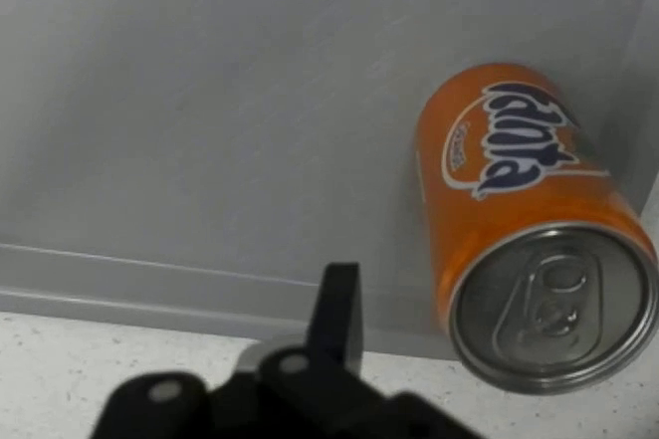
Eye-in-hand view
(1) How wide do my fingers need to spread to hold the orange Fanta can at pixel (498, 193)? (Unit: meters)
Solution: approx. 0.054 meters
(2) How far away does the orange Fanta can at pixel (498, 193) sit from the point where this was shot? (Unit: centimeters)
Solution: approx. 18.1 centimeters
